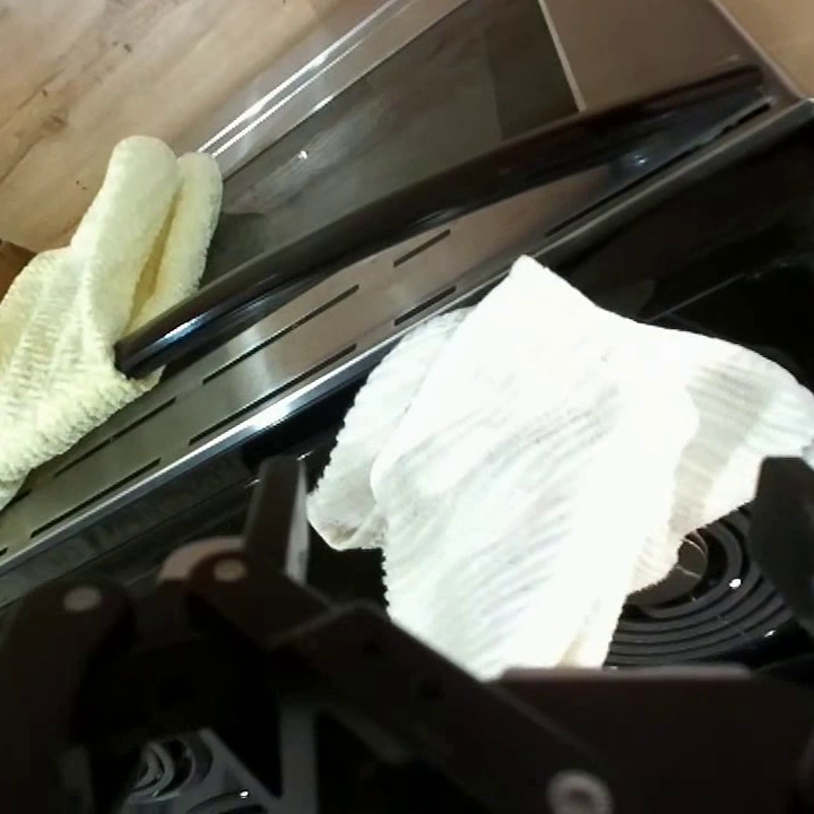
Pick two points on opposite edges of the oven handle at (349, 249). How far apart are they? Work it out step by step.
True size ≈ 35.1 cm
Edges: (115, 354), (757, 67)
Size in pixels = sqrt((757 - 115)^2 + (354 - 67)^2) = 703 px
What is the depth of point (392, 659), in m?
0.09
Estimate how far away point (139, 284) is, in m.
0.57
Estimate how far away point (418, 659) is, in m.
0.09
